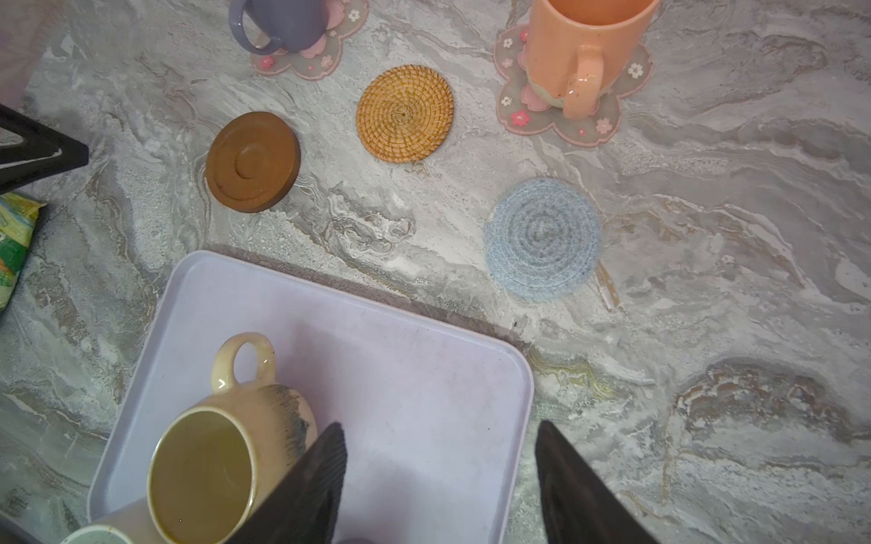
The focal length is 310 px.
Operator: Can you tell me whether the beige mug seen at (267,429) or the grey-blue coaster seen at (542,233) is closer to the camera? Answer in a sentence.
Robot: Of the beige mug seen at (267,429) and the grey-blue coaster seen at (542,233), the one in front from the camera's view is the beige mug.
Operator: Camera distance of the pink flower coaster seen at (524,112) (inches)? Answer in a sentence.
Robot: In camera coordinates, the pink flower coaster seen at (524,112) has a depth of 12.3 inches.
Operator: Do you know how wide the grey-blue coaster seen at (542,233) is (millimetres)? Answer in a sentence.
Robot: To grasp the grey-blue coaster seen at (542,233), the gripper must open about 101 millimetres.
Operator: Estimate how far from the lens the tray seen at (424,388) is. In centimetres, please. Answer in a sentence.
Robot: The tray seen at (424,388) is at a depth of 27.9 centimetres.
